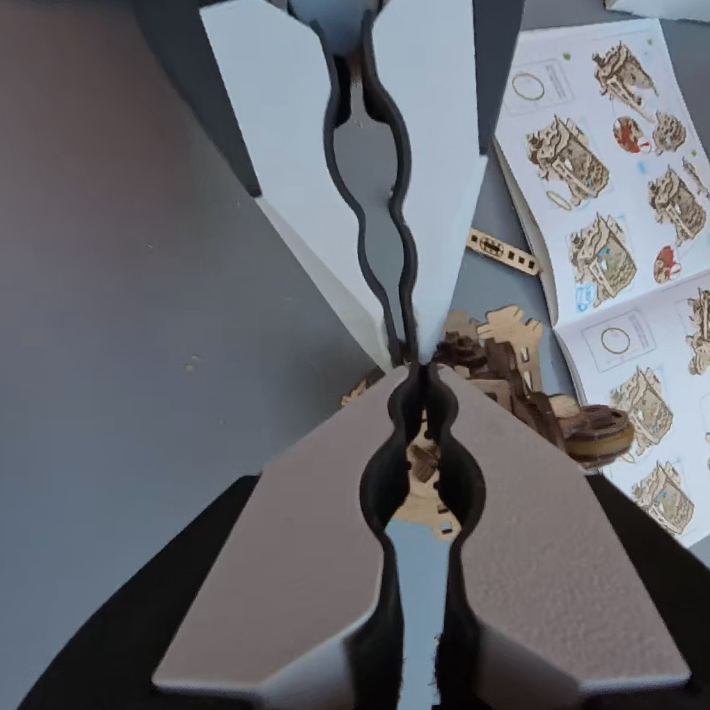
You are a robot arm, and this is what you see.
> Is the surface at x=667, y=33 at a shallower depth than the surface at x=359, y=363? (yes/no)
no
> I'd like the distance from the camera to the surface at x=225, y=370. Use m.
0.248
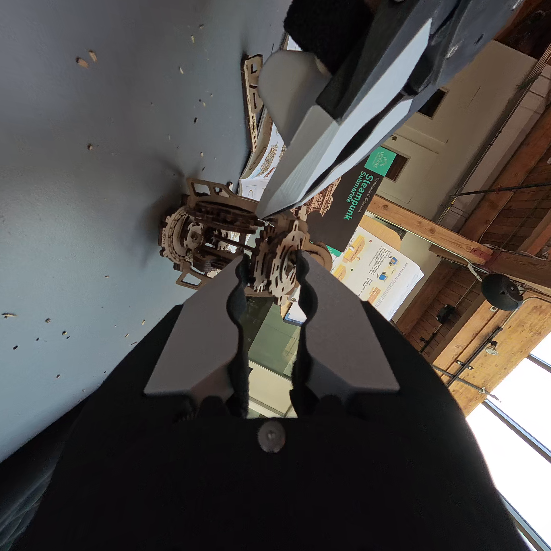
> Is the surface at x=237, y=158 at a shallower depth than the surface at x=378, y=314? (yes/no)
no
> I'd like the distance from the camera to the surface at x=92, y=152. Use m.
0.092
